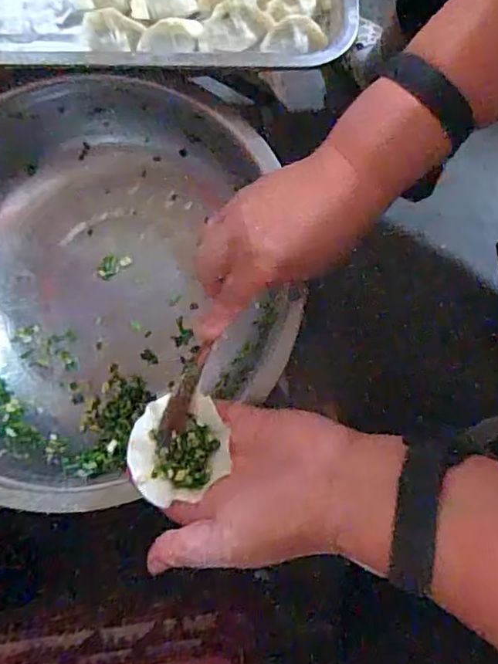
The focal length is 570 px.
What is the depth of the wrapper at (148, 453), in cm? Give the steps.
Opposite edges: (168, 393), (168, 509)
True span ≈ 7.6 cm
Span in the image = 509 - 393 = 116 px
Distance from the camera = focal length * true span / span in the image = 570 * 7.6 / 116 = 37.3 cm
